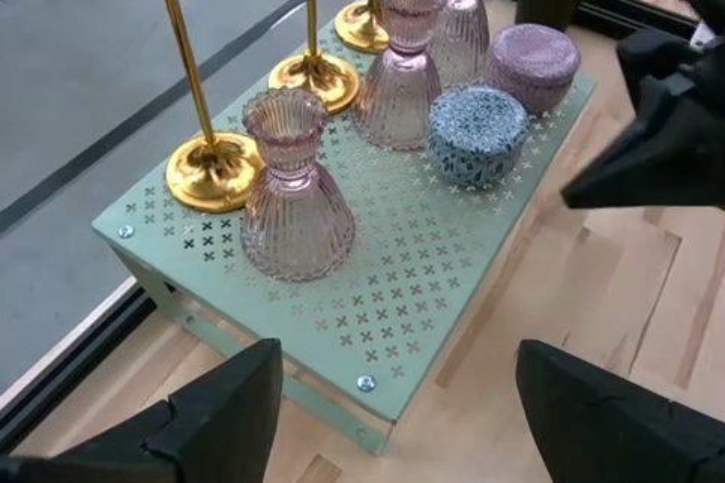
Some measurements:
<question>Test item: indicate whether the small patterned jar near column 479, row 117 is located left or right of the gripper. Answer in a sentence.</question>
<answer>The small patterned jar near column 479, row 117 is positioned to the gripper's right.</answer>
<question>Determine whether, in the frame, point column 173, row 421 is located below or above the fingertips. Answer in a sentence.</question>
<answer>In the frame, point column 173, row 421 is below the fingertips.</answer>
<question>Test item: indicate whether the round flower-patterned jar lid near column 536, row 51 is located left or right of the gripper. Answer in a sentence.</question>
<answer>The round flower-patterned jar lid near column 536, row 51 is positioned to the gripper's right.</answer>
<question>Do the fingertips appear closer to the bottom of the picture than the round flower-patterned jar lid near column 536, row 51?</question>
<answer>Yes.</answer>
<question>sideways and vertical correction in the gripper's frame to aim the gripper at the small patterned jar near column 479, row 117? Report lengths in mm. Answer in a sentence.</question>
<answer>The in-plane displacement from the gripper axis to the small patterned jar near column 479, row 117 amounts to 63 millimetres to the right and 45 millimetres up.</answer>
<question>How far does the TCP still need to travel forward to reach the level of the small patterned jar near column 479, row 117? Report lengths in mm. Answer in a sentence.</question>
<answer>Along where the gripper points, the separation between its tips and the small patterned jar near column 479, row 117 is 215 millimetres.</answer>
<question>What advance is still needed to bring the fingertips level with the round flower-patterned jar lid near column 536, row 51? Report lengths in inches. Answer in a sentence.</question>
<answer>Projected onto the approach axis, the distance from the fingertips to the round flower-patterned jar lid near column 536, row 51 comes to 10.5 inches.</answer>
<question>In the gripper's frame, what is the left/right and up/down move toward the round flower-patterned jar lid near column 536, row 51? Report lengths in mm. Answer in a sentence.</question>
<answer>Aligning the claw with the round flower-patterned jar lid near column 536, row 51 in the tool frame takes 111 millimetres to the right and 86 millimetres up.</answer>
